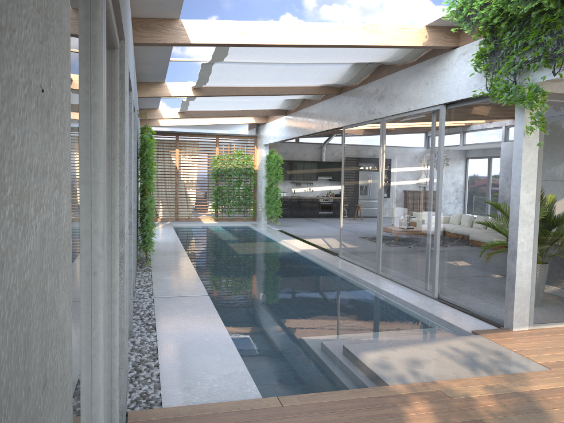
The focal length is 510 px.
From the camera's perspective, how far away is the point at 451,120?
22.8ft

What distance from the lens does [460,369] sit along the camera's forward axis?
450 centimetres

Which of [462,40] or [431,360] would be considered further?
[462,40]

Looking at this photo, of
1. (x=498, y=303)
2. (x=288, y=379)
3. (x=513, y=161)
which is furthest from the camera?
(x=498, y=303)

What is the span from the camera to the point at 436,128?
7178 mm

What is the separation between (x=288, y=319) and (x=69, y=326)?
5.57 meters

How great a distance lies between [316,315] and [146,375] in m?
2.71

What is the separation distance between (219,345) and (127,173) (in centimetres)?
221

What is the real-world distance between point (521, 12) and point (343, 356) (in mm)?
3853

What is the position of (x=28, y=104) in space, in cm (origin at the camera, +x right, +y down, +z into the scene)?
(-26, -11, 52)

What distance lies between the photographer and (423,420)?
3528 millimetres

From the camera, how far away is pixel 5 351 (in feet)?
1.43

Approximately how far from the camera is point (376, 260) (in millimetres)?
8999

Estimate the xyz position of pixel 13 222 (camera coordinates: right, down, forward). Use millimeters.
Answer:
(-242, 10, 460)

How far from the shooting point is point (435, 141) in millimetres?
7207

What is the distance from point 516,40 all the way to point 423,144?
2.34 metres

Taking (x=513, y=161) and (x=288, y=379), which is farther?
(x=513, y=161)

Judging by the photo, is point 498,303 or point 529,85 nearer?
point 529,85

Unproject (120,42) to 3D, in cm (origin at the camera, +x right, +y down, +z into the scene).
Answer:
(-97, -102, 307)

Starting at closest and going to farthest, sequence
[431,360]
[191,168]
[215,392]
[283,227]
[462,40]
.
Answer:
[215,392], [431,360], [462,40], [283,227], [191,168]

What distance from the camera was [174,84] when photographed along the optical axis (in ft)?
32.3

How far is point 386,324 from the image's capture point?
241 inches

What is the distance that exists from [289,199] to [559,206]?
47.9 ft
